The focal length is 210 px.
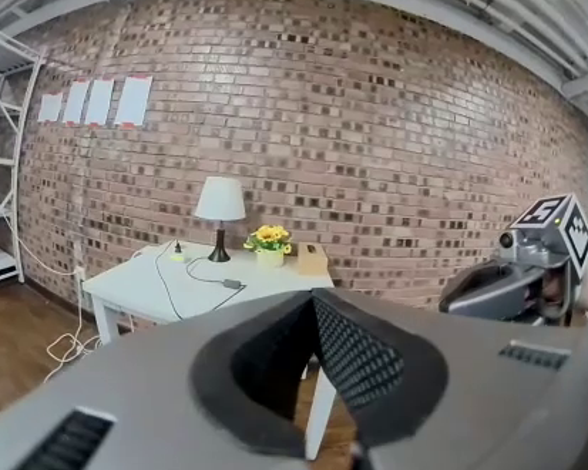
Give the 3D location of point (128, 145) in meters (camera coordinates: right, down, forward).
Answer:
(-0.954, -0.456, 0.986)

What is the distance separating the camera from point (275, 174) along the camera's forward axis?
1041mm

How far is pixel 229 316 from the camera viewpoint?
0.085 metres

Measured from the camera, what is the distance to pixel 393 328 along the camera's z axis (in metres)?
0.071

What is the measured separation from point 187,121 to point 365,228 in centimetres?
111.0

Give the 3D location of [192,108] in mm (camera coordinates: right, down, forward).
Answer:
(-552, -643, 951)

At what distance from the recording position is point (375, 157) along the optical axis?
1.029 m

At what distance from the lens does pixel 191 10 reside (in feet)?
2.587

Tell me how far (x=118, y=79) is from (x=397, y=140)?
172.4 cm

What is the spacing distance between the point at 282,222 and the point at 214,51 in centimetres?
103.0

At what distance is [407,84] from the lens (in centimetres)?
93.1

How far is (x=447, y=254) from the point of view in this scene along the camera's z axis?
1.166 metres

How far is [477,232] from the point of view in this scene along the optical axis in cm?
114.6

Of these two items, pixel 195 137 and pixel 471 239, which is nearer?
pixel 195 137

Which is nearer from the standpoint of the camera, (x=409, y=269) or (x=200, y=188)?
(x=200, y=188)

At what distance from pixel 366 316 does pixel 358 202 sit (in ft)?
3.477

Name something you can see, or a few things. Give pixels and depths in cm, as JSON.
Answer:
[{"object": "lamp", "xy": [218, 202], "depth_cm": 82.5}]

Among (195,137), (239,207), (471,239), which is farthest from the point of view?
(471,239)
